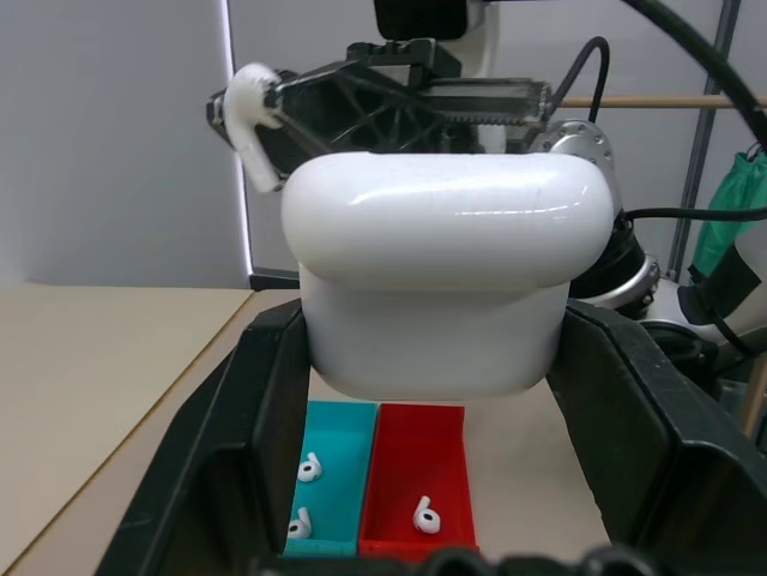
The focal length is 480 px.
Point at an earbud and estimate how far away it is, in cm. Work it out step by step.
Pixel: (427, 521)
Endpoints: (427, 496), (427, 533)
Size in the image = 533 - 496 = 37 px
Real size: about 2.5 cm
Depth = focal length * real size / size in the image = 480 * 2.5 / 37 = 32.4 cm
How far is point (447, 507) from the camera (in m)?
0.320
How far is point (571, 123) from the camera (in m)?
0.251
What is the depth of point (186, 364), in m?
0.537
